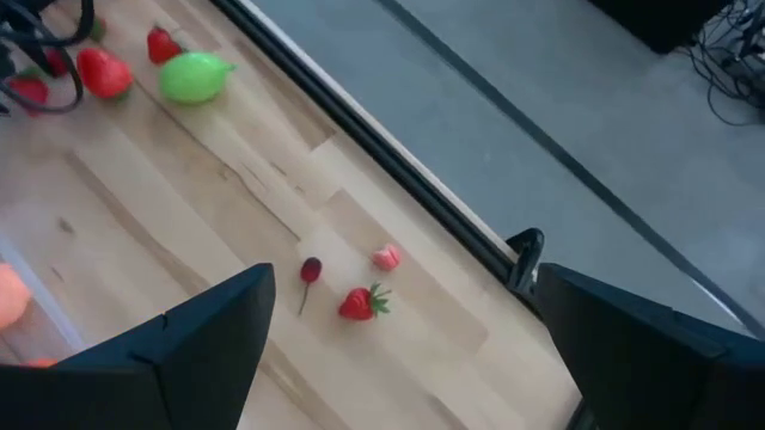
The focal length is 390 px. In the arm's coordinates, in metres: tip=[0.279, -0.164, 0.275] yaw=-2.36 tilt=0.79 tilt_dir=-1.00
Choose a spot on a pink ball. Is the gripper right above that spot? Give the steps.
Pink ball: at (386, 258)
Spot straight below the gripper: (329, 351)
Offset right in the image ≈ 0.051 m
Offset up in the image ≈ 0.089 m
Image right, in the arm's axes = (cos(yaw), sin(yaw)) = (cos(-2.36), sin(-2.36)) = (-0.710, -0.704)
Image up, in the arm's axes = (-sin(yaw), cos(yaw)) = (0.704, -0.710)
Move = offset right · image right + offset up · image up = 0.051 · (-0.710, -0.704) + 0.089 · (0.704, -0.710) = (0.026, -0.099) m
New position = tip + move = (0.279, -0.164) + (0.026, -0.099) = (0.305, -0.263) m
Distance to move = √(0.026² + (-0.099)²) = 0.102 m
Lined up (within 0.02 m)? 0.102 ≥ 0.02, so no
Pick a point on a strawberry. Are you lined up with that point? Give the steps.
Strawberry: at (365, 302)
Spot straight below the gripper: (329, 351)
Offset right in the image ≈ 0.029 m
Offset up in the image ≈ 0.043 m
Image right, in the arm's axes = (cos(yaw), sin(yaw)) = (cos(-2.36), sin(-2.36)) = (-0.710, -0.704)
Image up, in the arm's axes = (-sin(yaw), cos(yaw)) = (0.704, -0.710)
Move = offset right · image right + offset up · image up = 0.029 · (-0.710, -0.704) + 0.043 · (0.704, -0.710) = (0.010, -0.051) m
New position = tip + move = (0.279, -0.164) + (0.010, -0.051) = (0.289, -0.215) m
Distance to move = √(0.010² + (-0.051)²) = 0.052 m
Lined up (within 0.02 m)? 0.052 ≥ 0.02, so no
